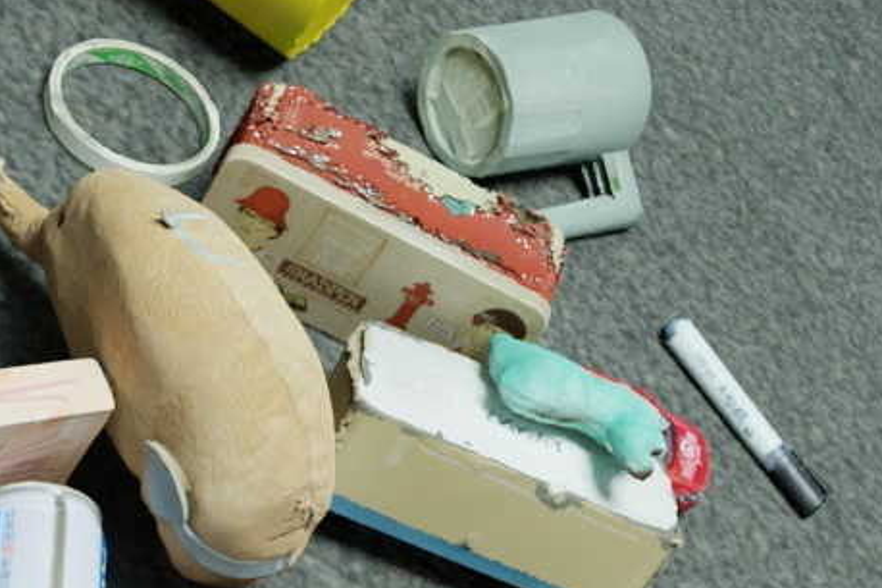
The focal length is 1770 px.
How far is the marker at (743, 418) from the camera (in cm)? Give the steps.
Edges: (669, 321), (817, 510)
Actual span across the view ≈ 13.0 cm
Span in pixels = √((817 − 669)² + (510 − 321)²) = 240 px
Distance from the camera = focal length × actual span / span in pixels = 1770 × 13.0 / 240 = 95.9 cm
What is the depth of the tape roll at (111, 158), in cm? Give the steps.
Edges: (44, 113), (220, 113)
Actual span across the view ≈ 8.6 cm
Span in pixels = 220 − 44 = 176 px
Distance from the camera = focal length × actual span / span in pixels = 1770 × 8.6 / 176 = 86.5 cm
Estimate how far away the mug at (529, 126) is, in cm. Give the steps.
Edges: (417, 110), (650, 110)
Actual span across the view ≈ 12.8 cm
Span in pixels = 650 − 417 = 233 px
Distance from the camera = focal length × actual span / span in pixels = 1770 × 12.8 / 233 = 97.2 cm
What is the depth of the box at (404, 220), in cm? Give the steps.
Edges: (221, 159), (544, 334)
Actual span across the view ≈ 17.5 cm
Span in pixels = √((544 − 221)² + (334 − 159)²) = 367 px
Distance from the camera = focal length × actual span / span in pixels = 1770 × 17.5 / 367 = 84.4 cm
